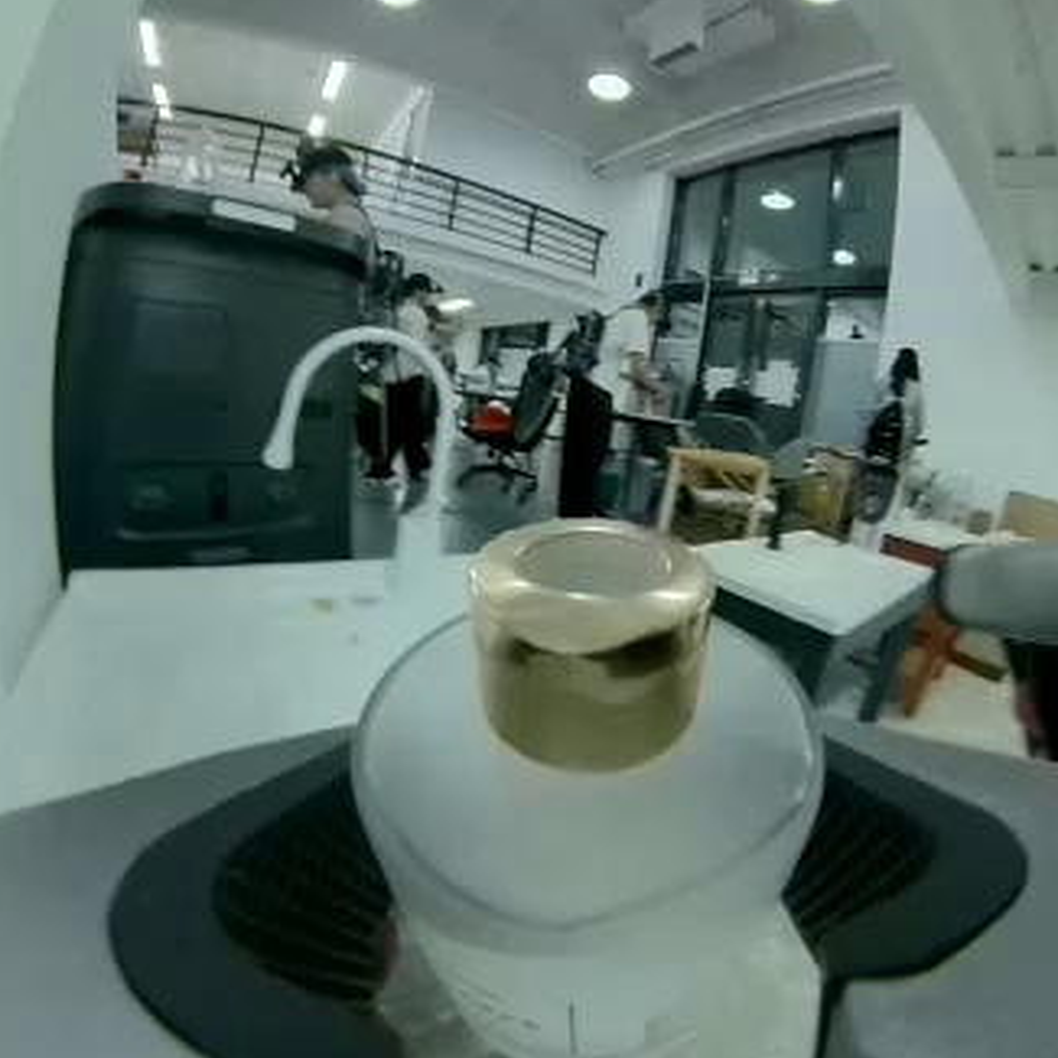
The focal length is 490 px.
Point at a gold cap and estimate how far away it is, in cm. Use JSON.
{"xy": [587, 613], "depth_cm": 6.8}
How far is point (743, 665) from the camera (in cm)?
9.5
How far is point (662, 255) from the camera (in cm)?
685.6
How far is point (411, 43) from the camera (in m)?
4.342
